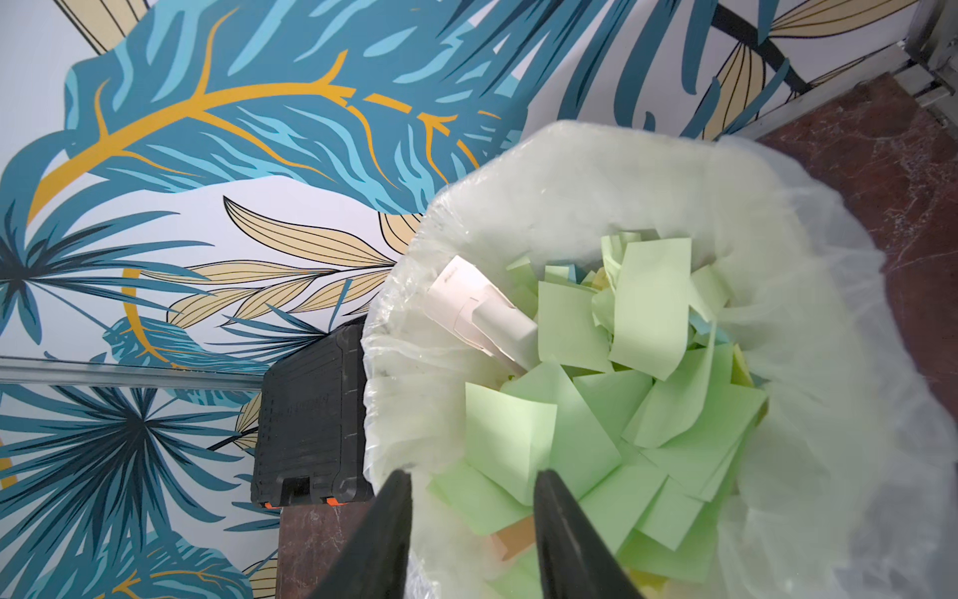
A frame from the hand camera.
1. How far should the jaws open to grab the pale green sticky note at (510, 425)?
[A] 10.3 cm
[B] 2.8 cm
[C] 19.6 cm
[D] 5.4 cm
D
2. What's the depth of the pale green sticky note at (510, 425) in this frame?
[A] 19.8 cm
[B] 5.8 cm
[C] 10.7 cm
A
